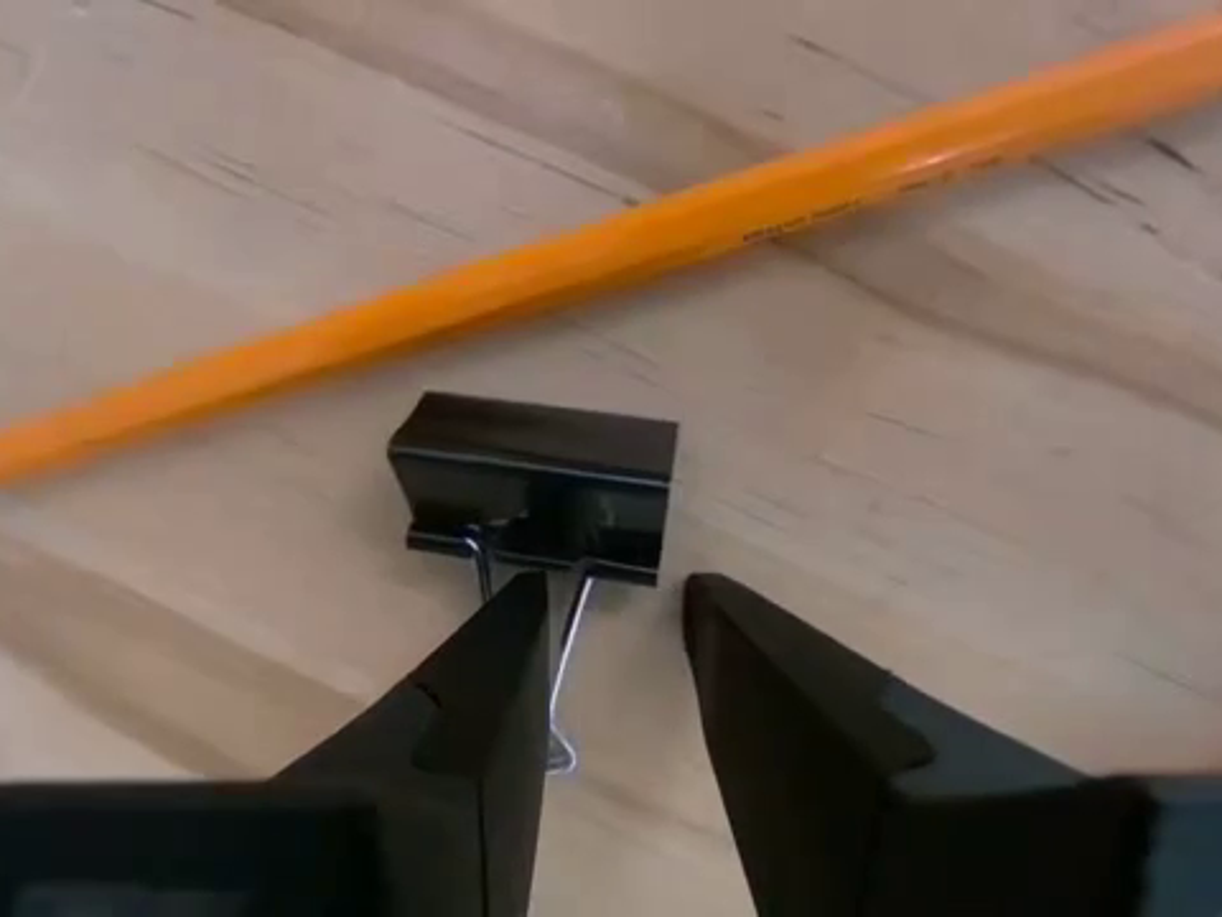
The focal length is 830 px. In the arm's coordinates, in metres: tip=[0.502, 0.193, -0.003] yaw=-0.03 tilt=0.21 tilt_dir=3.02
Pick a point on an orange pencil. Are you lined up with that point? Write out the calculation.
Orange pencil: pixel (1164, 72)
Spot straight below the gripper: (633, 604)
Error right in the image ~ 0.047 m
Error up in the image ~ 0.062 m
Image right, in the arm's axes = (cos(yaw), sin(yaw)) = (cos(-0.03), sin(-0.03)) = (1.000, -0.030)
Image up, in the arm's axes = (-sin(yaw), cos(yaw)) = (0.030, 1.000)
Move = error right * image right + error up * image up = 0.047 * (1.000, -0.030) + 0.062 * (0.030, 1.000) = (0.049, 0.061) m
New position = tip + move = (0.502, 0.193) + (0.049, 0.061) = (0.551, 0.254) m
Distance to move = sqrt(0.049**2 + 0.061**2) = 0.078 m
Lined up (within 0.02 m)? 0.078 >= 0.02, so no
